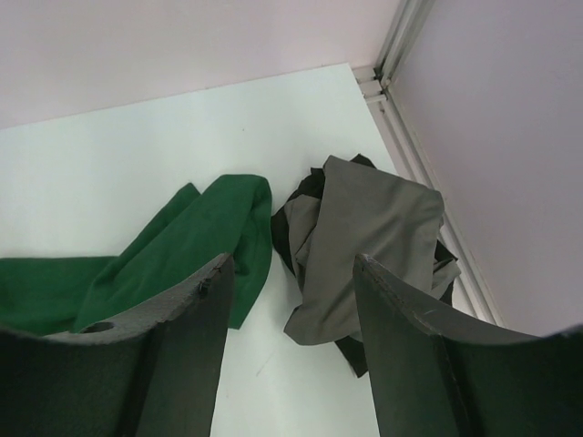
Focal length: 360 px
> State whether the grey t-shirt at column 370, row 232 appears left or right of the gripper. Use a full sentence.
Measured against the claw, the grey t-shirt at column 370, row 232 lies right.
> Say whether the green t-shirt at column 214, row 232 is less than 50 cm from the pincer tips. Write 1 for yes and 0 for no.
1
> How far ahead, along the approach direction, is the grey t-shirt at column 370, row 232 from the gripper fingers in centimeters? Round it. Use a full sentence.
The forward offset of the grey t-shirt at column 370, row 232 from the gripper's fingertips along the gripper's pointing direction is 16 cm.
